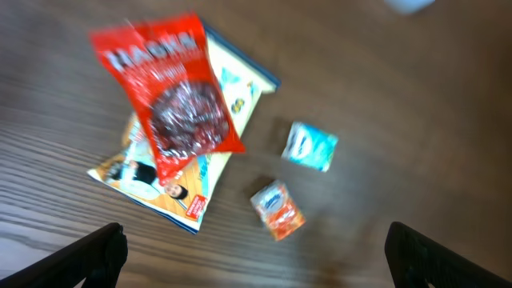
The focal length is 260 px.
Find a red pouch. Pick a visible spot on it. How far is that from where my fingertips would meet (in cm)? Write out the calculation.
Where the fingertips would meet: pixel (254, 236), depth ≈ 9.5 cm
Red pouch: pixel (152, 53), depth ≈ 25.6 cm
Forward = object depth - fingertip depth = 25.6 - 9.5 = 16.1 cm
Right of the fingertips ≈ -10.2 cm
Down from the fingertips ≈ -12.5 cm
Total distance = √(forward² + right² + down²) = √(16.1² + (-10.2)² + (-12.5)²) = 22.8 cm
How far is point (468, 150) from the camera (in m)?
0.54
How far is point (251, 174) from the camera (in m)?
0.37
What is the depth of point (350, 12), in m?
0.39
